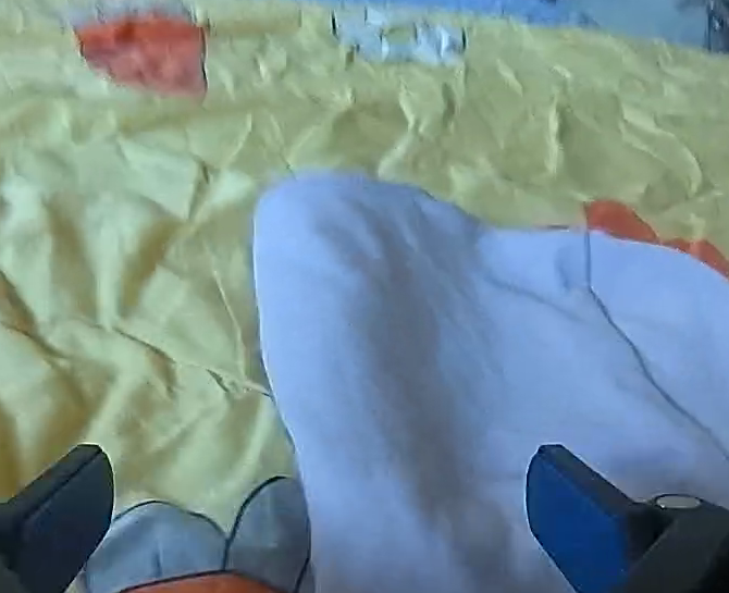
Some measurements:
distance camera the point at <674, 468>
20.3 centimeters
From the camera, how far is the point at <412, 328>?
23.1 centimeters
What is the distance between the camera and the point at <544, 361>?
24.1 centimeters
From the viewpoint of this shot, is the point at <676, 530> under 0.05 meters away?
No
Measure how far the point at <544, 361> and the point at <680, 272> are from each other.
7.2 centimeters
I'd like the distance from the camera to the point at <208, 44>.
50.0 centimeters
